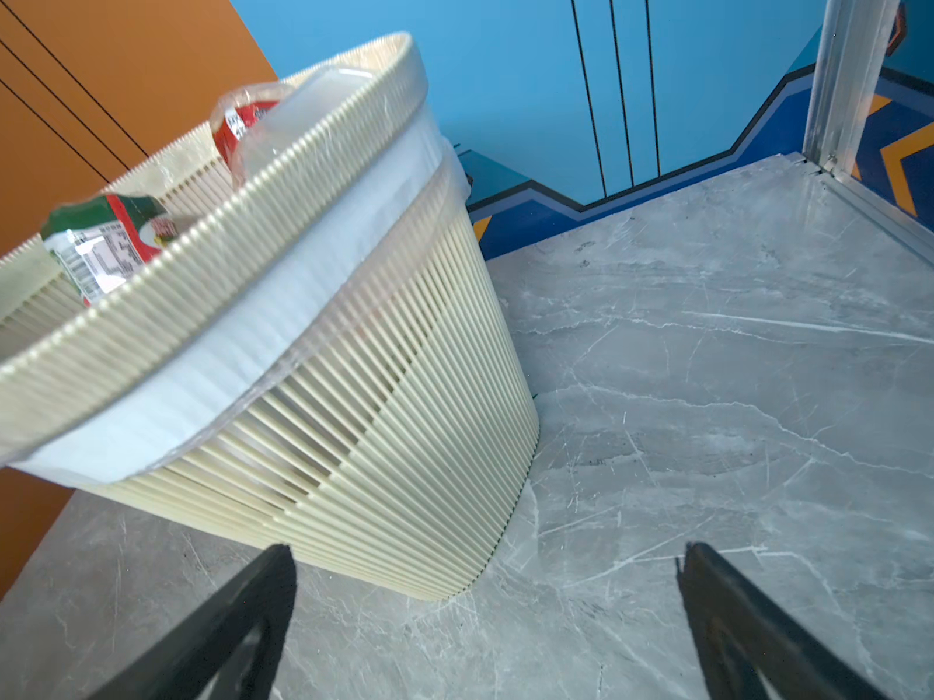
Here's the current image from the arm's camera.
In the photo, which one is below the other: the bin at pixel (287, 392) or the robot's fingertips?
the robot's fingertips
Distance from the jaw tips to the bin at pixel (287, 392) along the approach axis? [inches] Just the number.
2.4
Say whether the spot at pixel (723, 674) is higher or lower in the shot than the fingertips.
lower
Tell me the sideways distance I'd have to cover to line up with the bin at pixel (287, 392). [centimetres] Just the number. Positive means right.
-7.2
